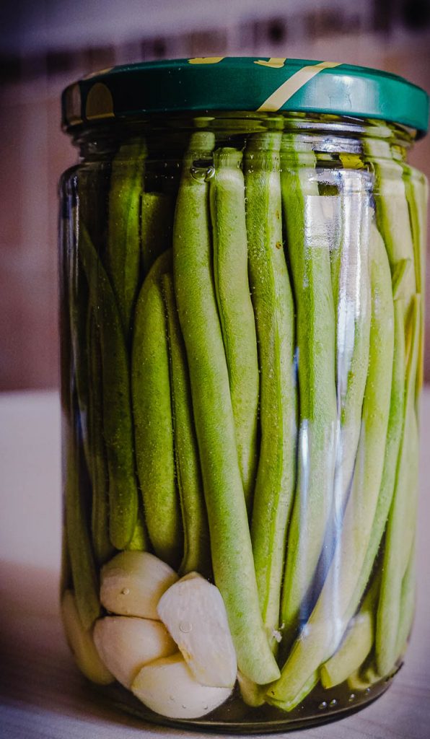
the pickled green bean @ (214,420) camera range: 282 mm
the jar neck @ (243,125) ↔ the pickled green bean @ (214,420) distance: 66 mm
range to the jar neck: 282 mm
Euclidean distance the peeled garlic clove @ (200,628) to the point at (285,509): 33 mm
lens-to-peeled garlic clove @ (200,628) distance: 286 mm
